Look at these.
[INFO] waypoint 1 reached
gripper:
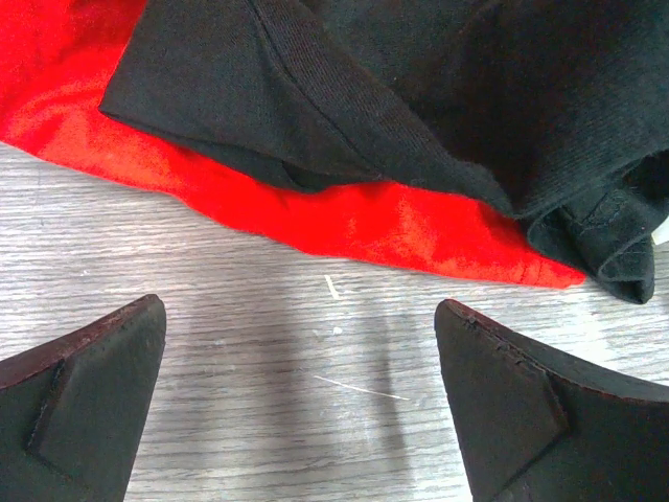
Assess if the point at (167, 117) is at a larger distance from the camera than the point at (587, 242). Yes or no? No
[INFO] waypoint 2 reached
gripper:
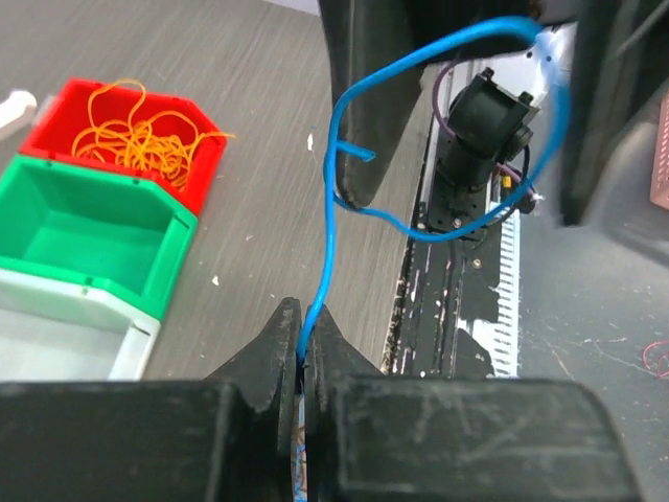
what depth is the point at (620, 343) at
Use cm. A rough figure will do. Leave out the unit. 51
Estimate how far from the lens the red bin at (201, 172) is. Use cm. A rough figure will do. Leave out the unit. 49
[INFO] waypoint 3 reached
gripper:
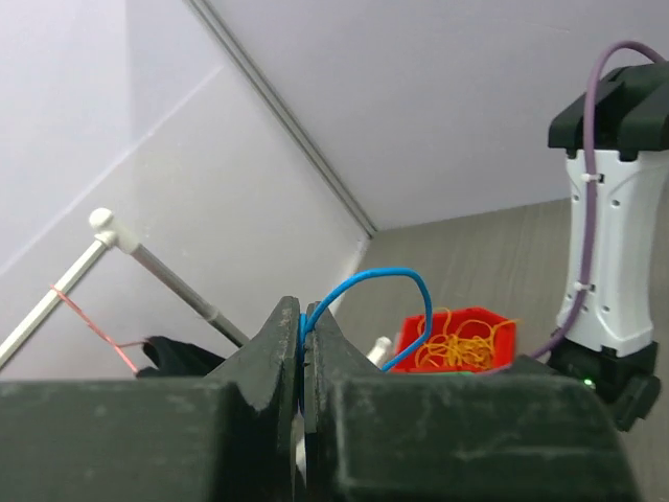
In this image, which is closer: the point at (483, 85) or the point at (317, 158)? point at (483, 85)
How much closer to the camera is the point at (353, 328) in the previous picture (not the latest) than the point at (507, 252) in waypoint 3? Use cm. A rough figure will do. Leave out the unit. 44
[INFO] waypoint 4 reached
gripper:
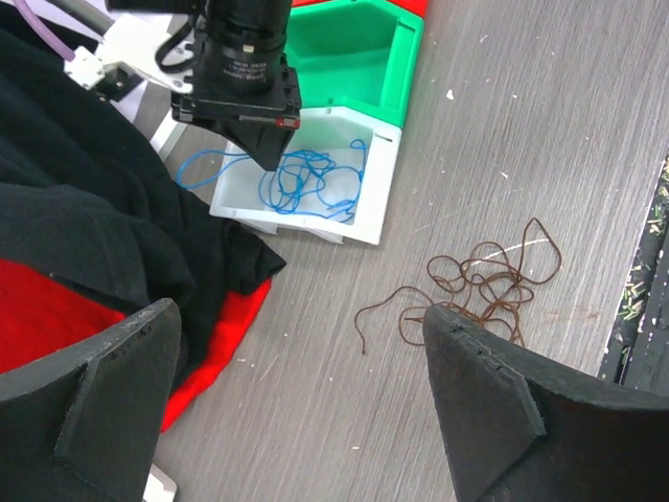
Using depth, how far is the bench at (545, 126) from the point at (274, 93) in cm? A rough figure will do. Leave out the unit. 25
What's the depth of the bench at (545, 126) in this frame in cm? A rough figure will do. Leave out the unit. 42
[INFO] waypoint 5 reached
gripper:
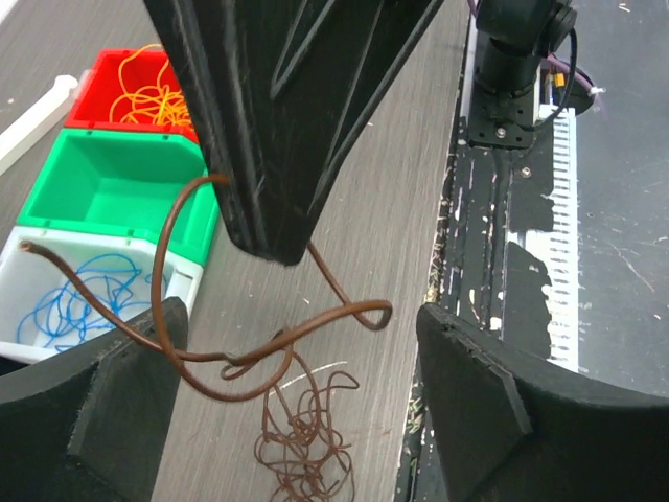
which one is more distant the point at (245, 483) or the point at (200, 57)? point at (245, 483)
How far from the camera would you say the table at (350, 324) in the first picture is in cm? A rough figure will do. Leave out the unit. 18
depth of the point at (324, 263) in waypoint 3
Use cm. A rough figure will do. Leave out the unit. 114
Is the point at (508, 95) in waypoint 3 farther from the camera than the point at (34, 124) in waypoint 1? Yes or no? Yes
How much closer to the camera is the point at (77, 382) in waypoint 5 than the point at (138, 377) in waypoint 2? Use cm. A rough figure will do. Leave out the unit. 31
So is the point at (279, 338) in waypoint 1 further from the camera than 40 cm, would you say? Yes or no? No
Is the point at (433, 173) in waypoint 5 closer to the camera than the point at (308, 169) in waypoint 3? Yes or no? Yes
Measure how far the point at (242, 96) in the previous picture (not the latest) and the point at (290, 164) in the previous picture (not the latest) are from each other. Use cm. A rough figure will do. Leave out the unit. 20
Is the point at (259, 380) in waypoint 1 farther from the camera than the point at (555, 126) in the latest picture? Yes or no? No
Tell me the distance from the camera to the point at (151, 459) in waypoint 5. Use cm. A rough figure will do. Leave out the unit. 11
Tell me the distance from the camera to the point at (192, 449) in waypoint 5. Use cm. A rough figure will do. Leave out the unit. 40
